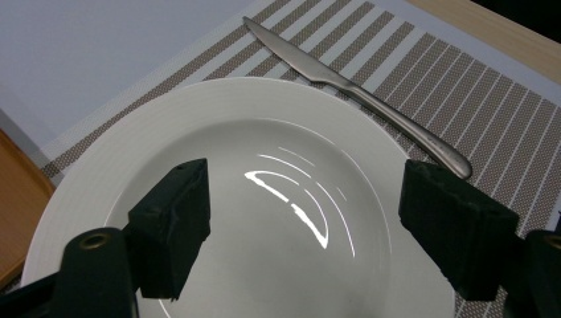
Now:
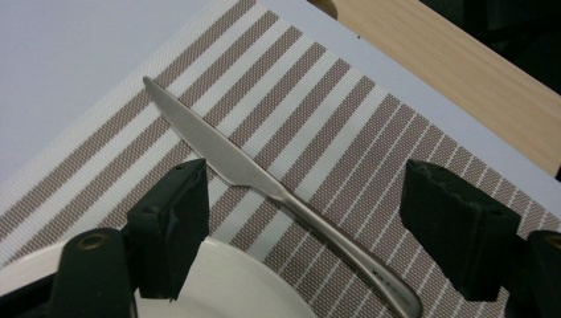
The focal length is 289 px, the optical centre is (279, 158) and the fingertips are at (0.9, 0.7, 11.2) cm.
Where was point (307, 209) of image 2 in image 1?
[371, 98]
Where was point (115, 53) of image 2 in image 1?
[223, 3]
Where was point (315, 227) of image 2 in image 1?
[379, 110]
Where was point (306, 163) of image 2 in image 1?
[369, 70]
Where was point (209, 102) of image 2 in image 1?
[292, 32]
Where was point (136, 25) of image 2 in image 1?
out of view
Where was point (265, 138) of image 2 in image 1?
[337, 53]
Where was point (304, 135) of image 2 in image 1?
[367, 52]
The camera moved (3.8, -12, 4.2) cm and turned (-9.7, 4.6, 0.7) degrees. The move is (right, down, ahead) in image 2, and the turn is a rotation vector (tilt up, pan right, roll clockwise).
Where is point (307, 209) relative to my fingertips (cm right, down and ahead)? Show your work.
Match in image 1: (371, 98)
Lens distortion: small
Without the rotation = (371, 98) rotated by (9.7, -4.6, -0.7) degrees = (349, 46)
Disparity in y = 46 - 209 = -163 px
Pixels from centre = 46 - 158 = -112 px
Depth = (focal length * move down - pixels from centre * move ahead) / disparity = (289 * (-12) - (-112) * 4.2) / (-163) = (-3468 - (-470.4)) / (-163) = -2997.6 / (-163) = 18.4 cm
Right of the camera = (x - centre x) * depth / focal length = (307 - 279) * 18.4 / 289 = 1.8 cm
Down from the camera = (y - centre y) * depth / focal length = (209 - 158) * 18.4 / 289 = 3.2 cm
Offset = (right, down, depth) - fingertips = (1.8, 3.2, 18.4) - (0.9, 0.7, 11.2) = (0.9, 2.5, 7.2) cm
If I closed now, would that point be between the fingertips? no
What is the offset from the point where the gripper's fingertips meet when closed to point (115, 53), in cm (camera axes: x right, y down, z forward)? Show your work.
Match in image 1: (223, 3)
Lens distortion: small
Without the rotation = (223, 3) rotated by (9.7, -4.6, -0.7) degrees = (188, -70)
Disparity in y = -70 - 53 = -123 px
Pixels from centre = -70 - 158 = -228 px
Depth = (focal length * move down - pixels from centre * move ahead) / disparity = (289 * (-12) - (-228) * 4.2) / (-123) = (-3468 - (-957.6)) / (-123) = -2510.4 / (-123) = 20.4 cm
Right of the camera: about -11.7 cm
Down from the camera: about -7.5 cm
Offset = (right, down, depth) - fingertips = (-11.7, -7.5, 20.4) - (0.9, 0.7, 11.2) = (-12.6, -8.2, 9.2) cm
If I closed now, would that point be between the fingertips? no
